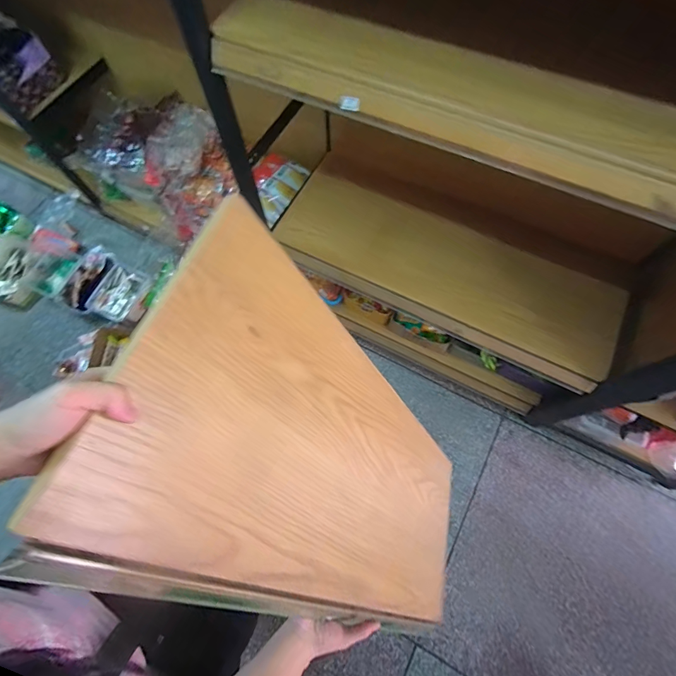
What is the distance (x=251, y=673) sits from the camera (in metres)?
0.430

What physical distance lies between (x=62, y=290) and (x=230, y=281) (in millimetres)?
1233

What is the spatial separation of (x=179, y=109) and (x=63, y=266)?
70.3 cm

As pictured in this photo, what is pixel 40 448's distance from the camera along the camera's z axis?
24.8 cm

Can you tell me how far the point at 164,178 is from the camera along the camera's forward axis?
1144mm

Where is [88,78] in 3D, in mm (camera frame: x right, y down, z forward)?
(-812, -845, 1129)

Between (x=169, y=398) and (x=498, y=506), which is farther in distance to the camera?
(x=498, y=506)

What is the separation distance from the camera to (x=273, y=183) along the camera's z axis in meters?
1.093

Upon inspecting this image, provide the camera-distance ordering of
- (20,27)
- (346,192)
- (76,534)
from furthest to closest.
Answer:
1. (20,27)
2. (346,192)
3. (76,534)

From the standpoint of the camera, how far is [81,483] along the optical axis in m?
0.252

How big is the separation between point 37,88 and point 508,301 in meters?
1.465

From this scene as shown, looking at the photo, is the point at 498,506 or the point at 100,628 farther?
the point at 498,506

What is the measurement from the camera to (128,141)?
1.051 metres

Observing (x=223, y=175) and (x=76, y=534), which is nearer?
(x=76, y=534)

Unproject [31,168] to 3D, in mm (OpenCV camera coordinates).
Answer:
(-1216, -673, 1380)

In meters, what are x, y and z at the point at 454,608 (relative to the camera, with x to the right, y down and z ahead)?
(0.320, 0.748, 1.040)

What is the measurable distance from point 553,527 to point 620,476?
0.247 m

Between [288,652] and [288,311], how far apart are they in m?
0.430

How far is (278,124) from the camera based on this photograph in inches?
30.17

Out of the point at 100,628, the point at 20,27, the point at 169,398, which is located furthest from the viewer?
the point at 20,27

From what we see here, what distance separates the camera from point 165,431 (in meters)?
0.310

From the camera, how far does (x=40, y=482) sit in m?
0.239

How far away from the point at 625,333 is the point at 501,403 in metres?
0.413
